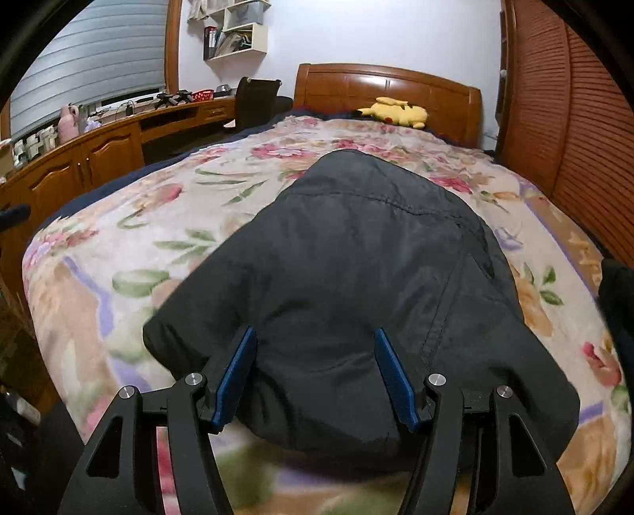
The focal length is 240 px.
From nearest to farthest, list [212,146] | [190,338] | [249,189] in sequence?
[190,338]
[249,189]
[212,146]

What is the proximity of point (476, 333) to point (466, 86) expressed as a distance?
1.959 meters

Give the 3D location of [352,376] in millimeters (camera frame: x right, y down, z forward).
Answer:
(19, 54, 116)

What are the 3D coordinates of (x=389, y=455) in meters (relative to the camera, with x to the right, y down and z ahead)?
(0.033, 0.083, 0.085)

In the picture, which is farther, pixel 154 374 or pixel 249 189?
pixel 249 189

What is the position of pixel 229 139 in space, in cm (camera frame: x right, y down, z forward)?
(-39.9, -59.6, 100.3)

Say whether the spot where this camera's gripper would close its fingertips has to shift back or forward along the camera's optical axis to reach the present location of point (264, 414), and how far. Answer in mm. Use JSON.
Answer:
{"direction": "back", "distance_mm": 24}

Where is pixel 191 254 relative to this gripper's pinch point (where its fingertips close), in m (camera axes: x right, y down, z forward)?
(-0.165, -0.054, 0.174)

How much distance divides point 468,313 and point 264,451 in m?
0.155

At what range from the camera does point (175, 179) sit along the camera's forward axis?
56.8cm

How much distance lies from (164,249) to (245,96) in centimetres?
122.0

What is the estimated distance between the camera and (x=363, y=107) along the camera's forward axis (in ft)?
4.858

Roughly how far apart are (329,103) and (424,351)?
189.3 cm

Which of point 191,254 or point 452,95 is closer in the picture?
point 191,254

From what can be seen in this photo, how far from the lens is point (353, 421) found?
0.312ft

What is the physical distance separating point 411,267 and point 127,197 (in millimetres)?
658

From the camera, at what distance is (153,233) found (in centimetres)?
34.8

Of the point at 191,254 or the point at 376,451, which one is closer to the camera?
the point at 376,451

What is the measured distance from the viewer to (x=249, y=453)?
0.399ft

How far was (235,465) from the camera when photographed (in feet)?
0.373

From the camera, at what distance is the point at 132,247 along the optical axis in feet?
1.027

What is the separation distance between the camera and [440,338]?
0.423ft

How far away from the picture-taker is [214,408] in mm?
63

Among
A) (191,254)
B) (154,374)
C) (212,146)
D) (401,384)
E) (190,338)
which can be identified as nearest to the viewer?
(401,384)

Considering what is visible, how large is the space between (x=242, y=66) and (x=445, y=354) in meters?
2.451

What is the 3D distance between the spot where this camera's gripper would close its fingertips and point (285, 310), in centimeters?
2.5

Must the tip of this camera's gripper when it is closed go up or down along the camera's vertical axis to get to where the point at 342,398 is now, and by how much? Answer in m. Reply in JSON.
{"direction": "down", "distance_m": 0.025}
